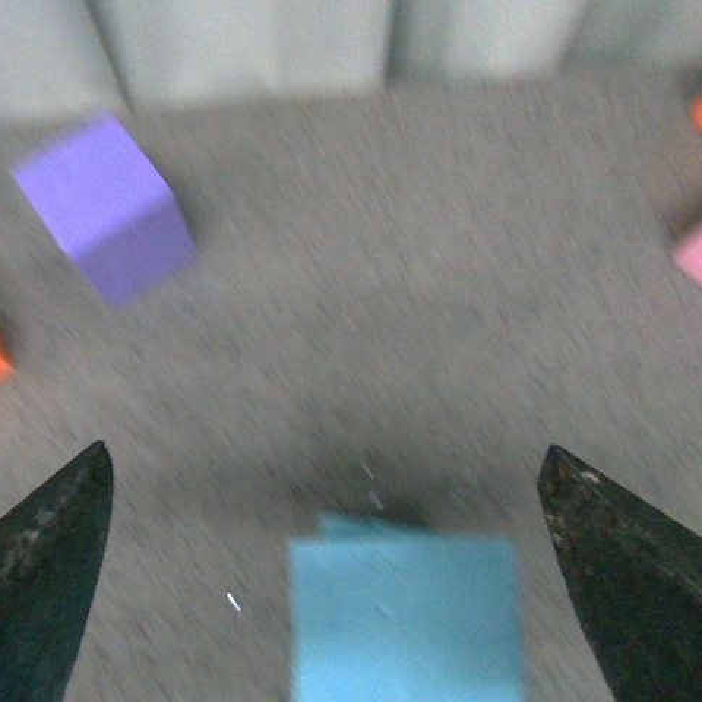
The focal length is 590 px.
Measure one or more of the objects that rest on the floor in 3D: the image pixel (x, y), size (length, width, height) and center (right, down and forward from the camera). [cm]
purple cube: [103, 202]; [6.2, 5.9, 6.4]; [-12.5, -6.9, 29.1] cm

